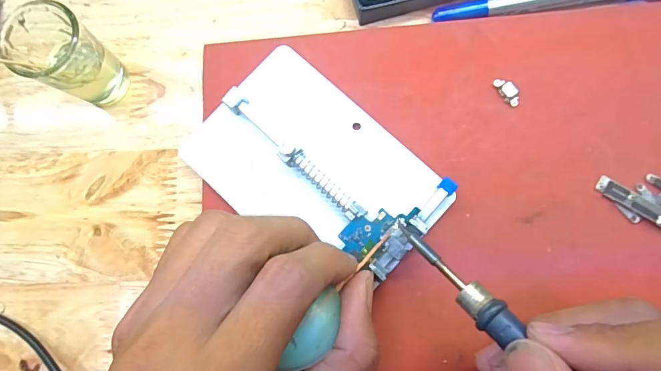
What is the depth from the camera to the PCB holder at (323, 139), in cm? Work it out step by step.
Edges: (248, 74), (429, 228)
True size across the view ≈ 11.6 cm
Apparent size = √((429 - 248)² + (228 - 74)²) = 238 px
Focal length ≈ 390 px
Depth = focal length · true size / apparent size = 390 · 11.6 / 238 = 19.0 cm
